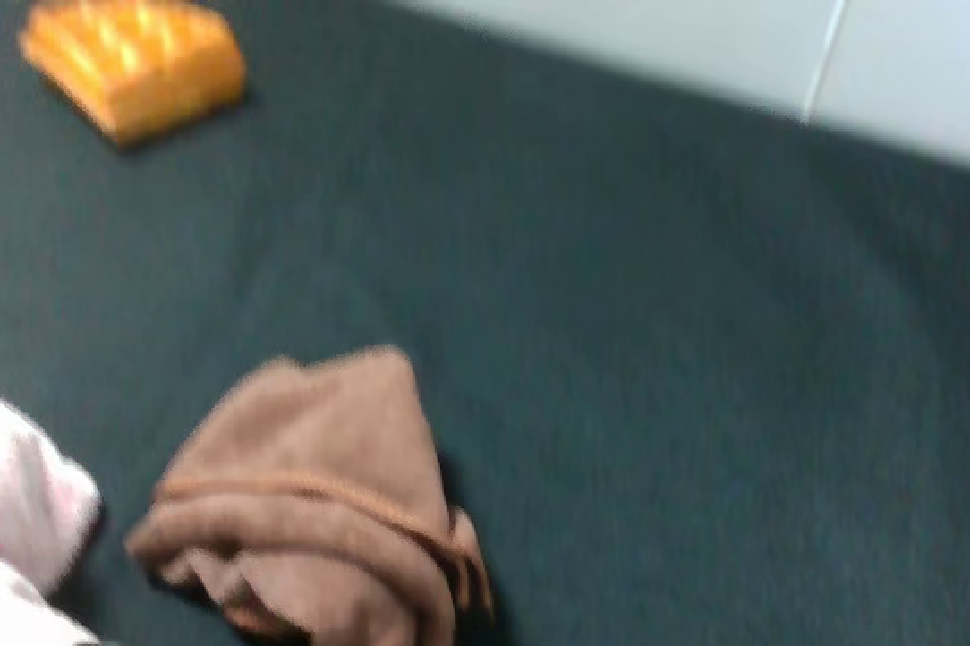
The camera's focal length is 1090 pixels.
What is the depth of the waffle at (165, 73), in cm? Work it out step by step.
Physical span ~ 10.6 cm
Edge pixels: (42, 73), (246, 73)
Span in the image = 246 - 42 = 204 px
Depth = focal length * physical span / span in the image = 1090 * 10.6 / 204 = 56.6 cm
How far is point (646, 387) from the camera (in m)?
0.49
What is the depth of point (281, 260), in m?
0.53
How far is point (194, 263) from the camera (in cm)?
52.0
